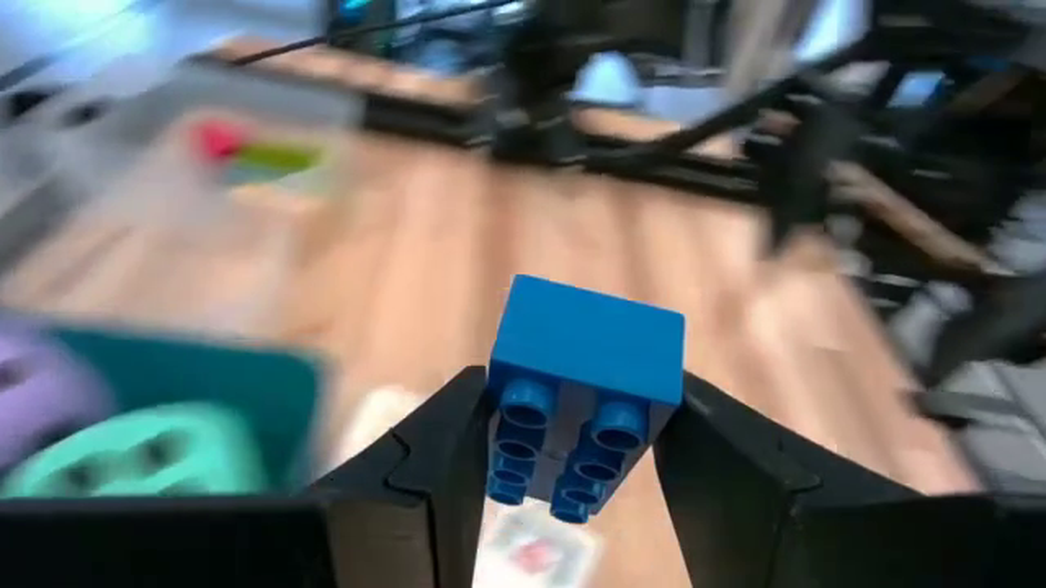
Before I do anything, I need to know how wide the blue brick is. Maybe 3.1 cm.
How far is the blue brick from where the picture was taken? Its depth is about 8.9 cm.
